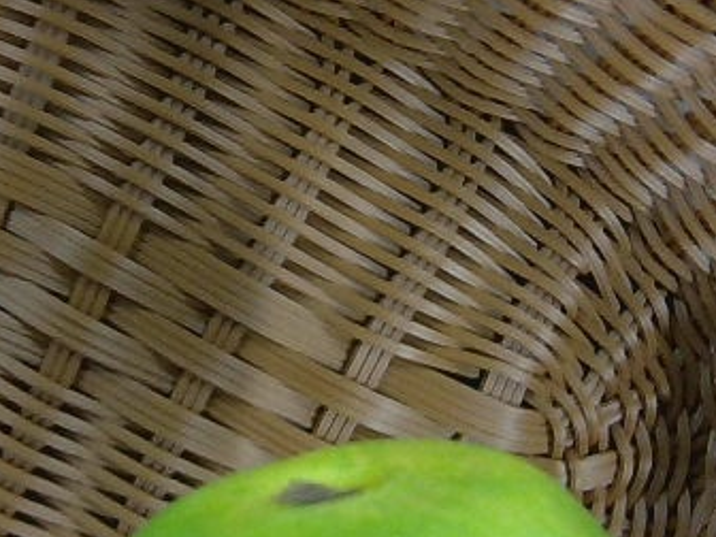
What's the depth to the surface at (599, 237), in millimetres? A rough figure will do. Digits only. 239
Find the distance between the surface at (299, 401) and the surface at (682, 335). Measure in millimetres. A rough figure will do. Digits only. 93
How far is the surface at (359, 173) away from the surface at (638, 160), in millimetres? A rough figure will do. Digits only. 63
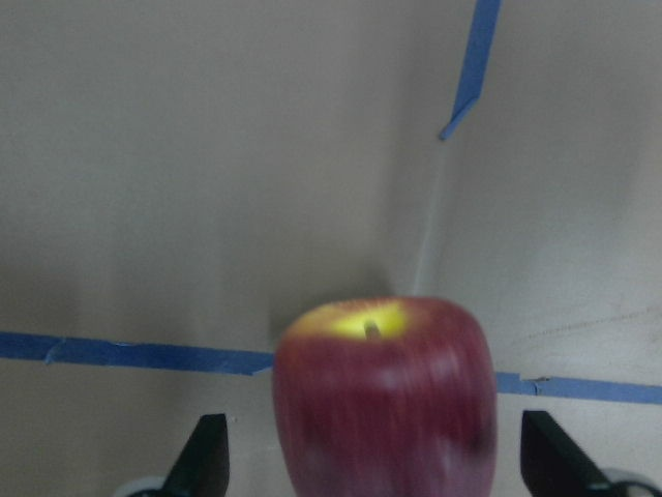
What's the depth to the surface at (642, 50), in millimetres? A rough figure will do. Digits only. 200
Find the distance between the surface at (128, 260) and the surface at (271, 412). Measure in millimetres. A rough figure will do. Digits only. 83
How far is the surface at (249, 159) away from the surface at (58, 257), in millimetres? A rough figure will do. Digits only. 76
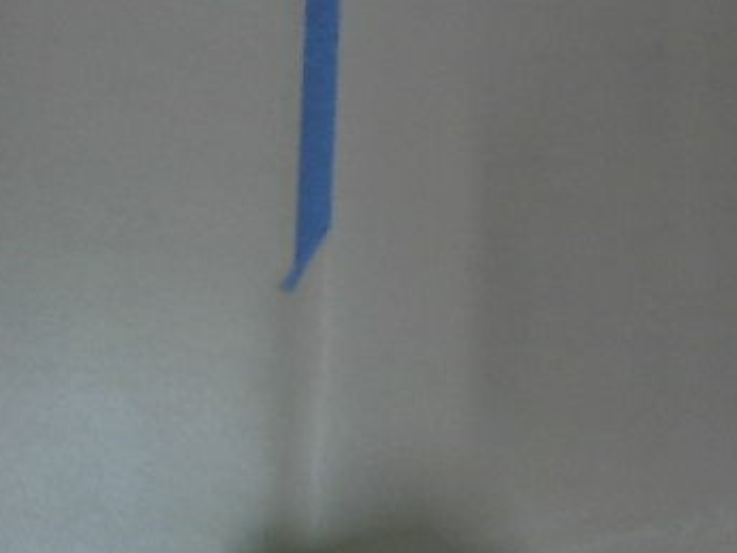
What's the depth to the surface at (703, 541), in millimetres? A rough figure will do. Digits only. 276
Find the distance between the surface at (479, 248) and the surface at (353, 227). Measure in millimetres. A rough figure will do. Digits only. 36
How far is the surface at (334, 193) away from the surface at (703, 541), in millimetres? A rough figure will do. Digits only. 142
